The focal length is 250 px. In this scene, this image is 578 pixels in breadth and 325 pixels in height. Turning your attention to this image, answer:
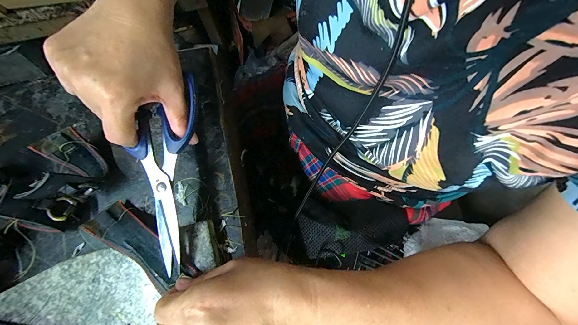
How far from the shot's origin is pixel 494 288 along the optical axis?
0.651 feet

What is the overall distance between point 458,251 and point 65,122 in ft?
1.507

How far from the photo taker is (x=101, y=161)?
0.278 meters

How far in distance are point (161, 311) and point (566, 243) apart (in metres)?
0.287

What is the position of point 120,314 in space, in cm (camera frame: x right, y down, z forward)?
(-16.1, 14.5, 23.5)

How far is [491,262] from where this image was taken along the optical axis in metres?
0.213

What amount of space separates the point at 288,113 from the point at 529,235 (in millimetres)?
285

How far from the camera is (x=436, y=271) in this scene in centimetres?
21.7

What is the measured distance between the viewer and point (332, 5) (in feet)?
0.706

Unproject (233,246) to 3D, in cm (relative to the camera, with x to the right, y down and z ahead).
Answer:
(-5.9, 9.0, 26.2)

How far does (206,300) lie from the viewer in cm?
17.2

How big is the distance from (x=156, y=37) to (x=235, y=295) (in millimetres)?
207

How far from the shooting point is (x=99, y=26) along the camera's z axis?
0.186m

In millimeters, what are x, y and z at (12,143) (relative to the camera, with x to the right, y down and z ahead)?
(-331, -23, 294)

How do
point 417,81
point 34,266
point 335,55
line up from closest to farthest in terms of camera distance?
point 417,81, point 335,55, point 34,266

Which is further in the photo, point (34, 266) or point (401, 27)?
point (34, 266)

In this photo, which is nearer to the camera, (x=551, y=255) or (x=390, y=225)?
(x=551, y=255)

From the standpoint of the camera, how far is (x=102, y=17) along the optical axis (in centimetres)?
18.7

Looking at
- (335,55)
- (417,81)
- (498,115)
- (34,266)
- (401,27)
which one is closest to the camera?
(498,115)

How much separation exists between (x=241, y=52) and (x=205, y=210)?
2.623 ft

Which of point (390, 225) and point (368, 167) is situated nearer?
point (368, 167)

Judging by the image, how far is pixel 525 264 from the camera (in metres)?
0.192

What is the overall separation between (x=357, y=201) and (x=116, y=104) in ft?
1.013
